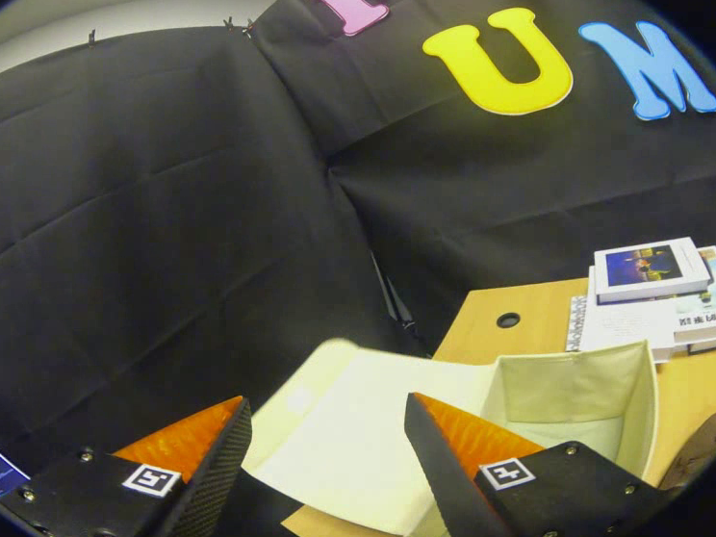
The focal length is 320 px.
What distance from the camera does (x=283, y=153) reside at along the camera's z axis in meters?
0.809

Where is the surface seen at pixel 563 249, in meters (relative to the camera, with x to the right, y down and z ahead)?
(0.536, -0.060, 0.696)

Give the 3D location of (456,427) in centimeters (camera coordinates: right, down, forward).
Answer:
(4.0, 7.0, 10.5)

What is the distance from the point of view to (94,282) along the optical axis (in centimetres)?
43.5

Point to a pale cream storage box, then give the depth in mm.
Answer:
(574, 391), 280 mm

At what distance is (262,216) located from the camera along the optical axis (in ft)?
2.423

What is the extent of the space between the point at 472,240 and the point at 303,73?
0.806 m

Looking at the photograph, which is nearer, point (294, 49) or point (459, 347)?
point (459, 347)

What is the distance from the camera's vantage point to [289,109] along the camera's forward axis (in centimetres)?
85.6

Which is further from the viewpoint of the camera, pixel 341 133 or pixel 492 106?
pixel 341 133

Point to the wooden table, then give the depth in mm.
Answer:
(530,323), 598 mm

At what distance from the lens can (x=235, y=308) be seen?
0.649m

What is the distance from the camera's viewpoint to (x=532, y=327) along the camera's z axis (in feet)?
1.917

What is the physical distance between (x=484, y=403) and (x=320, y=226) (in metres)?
0.700

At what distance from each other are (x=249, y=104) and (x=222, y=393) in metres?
0.869

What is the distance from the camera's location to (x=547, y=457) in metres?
0.067

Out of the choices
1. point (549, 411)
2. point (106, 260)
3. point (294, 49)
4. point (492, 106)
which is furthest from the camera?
point (294, 49)

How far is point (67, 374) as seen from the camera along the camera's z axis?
353 mm

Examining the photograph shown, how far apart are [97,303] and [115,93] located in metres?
0.572
